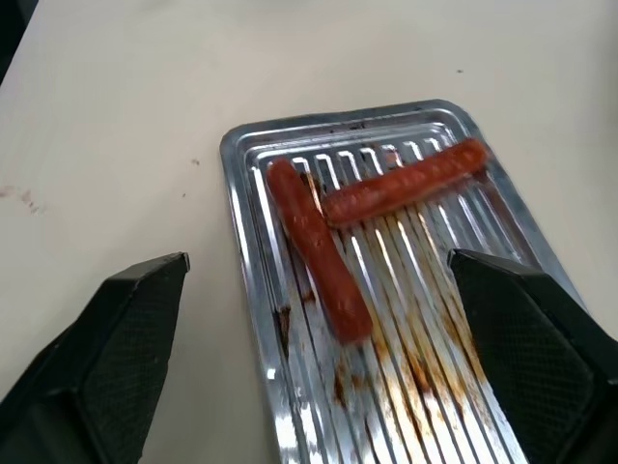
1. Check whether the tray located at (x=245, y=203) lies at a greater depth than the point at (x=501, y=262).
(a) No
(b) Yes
b
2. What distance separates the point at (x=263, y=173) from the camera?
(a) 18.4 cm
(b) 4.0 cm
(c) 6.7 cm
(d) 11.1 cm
a
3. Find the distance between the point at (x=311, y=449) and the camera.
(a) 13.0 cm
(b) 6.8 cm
a
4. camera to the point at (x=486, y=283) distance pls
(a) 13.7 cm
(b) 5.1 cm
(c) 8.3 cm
c
